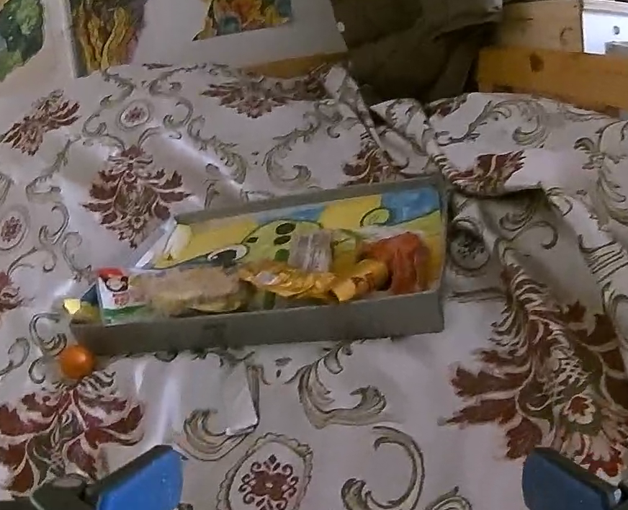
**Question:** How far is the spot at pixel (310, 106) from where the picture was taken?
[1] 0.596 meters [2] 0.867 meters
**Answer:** 2

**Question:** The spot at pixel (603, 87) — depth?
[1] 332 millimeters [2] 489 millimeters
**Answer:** 2

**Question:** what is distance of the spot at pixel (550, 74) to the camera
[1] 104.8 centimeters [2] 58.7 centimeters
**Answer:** 2

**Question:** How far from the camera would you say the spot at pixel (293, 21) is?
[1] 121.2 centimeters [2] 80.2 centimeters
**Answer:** 1

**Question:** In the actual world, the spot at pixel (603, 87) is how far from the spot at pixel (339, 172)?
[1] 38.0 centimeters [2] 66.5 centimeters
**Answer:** 1

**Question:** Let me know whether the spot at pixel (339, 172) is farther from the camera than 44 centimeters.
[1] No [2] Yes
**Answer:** 2

